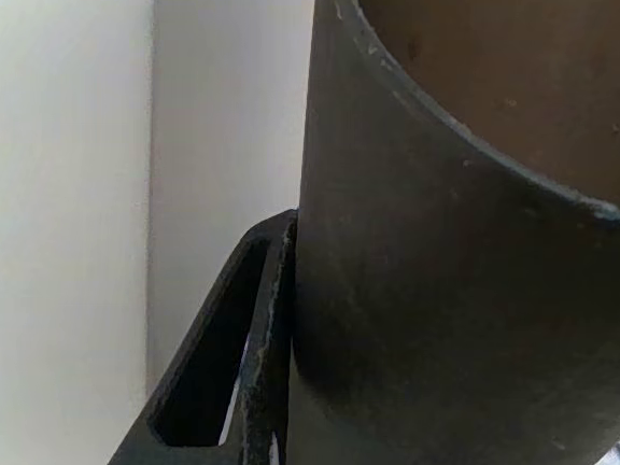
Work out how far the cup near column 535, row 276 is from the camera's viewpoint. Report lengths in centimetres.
8.2
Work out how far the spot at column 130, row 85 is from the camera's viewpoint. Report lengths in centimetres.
11.1
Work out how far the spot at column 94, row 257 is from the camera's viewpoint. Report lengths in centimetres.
12.6
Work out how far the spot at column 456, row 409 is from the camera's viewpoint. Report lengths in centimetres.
10.9
